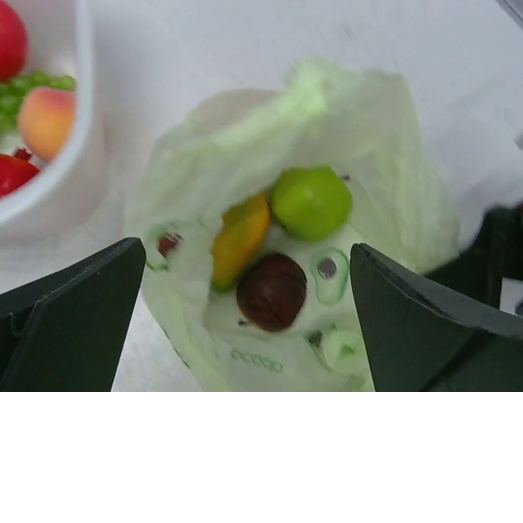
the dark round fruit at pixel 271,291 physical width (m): 0.068
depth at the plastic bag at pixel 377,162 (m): 0.334
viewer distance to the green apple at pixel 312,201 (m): 0.350
